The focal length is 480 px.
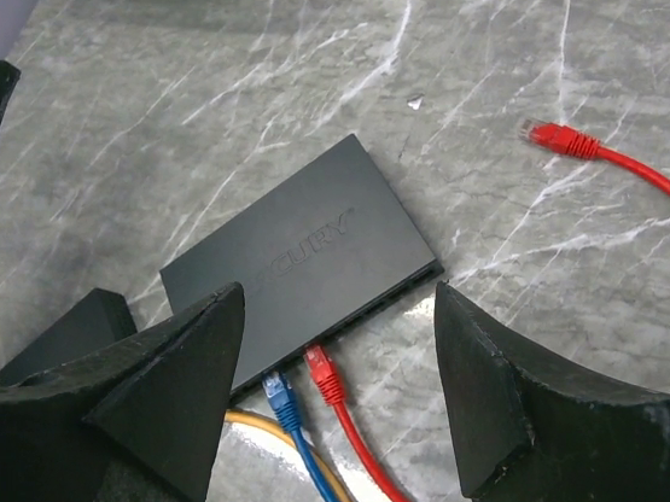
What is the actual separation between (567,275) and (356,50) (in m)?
0.216

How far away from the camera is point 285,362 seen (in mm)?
272

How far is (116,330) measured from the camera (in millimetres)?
324

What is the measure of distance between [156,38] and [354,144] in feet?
0.887

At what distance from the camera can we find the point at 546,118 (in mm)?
272

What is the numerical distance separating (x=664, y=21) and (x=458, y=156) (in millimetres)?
139

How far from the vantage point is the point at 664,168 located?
23.9cm

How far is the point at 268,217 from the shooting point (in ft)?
0.970

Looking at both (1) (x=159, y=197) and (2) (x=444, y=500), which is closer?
(2) (x=444, y=500)

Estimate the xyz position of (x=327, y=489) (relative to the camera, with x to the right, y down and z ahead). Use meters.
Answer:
(-0.004, 0.123, 0.248)

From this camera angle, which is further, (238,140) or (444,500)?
(238,140)

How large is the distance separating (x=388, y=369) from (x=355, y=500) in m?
0.069

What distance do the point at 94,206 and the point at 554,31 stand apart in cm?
37.2

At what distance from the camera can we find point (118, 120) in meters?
0.426

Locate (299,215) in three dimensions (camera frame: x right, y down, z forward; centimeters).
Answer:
(-2.1, -2.2, 28.7)

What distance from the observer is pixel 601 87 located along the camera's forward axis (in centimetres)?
26.4

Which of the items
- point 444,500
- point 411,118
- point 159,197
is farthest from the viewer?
point 159,197

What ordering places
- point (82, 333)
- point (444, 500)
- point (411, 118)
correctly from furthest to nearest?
point (82, 333) > point (411, 118) > point (444, 500)

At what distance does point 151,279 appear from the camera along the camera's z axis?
35.5 centimetres

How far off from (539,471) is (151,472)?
65mm

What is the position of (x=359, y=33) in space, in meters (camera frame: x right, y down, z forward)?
(0.018, -0.162, 0.347)

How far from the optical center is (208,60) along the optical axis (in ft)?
1.322
